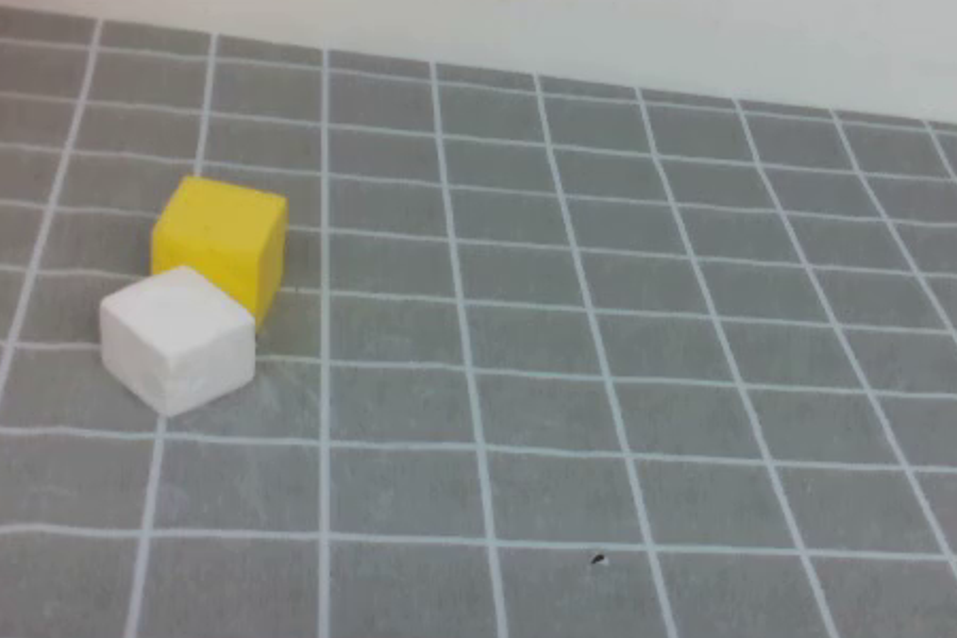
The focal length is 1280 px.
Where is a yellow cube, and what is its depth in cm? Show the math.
Pixel: (222, 230)
Edges: (165, 210), (282, 265)
Apparent size = √((282 − 165)² + (265 − 210)²) = 129 px
Real size ≈ 4.4 cm
Distance = focal length × real size / apparent size = 1280 × 4.4 / 129 = 43.7 cm
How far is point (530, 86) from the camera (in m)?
0.614
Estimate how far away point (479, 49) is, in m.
0.615
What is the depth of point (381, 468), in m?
0.401
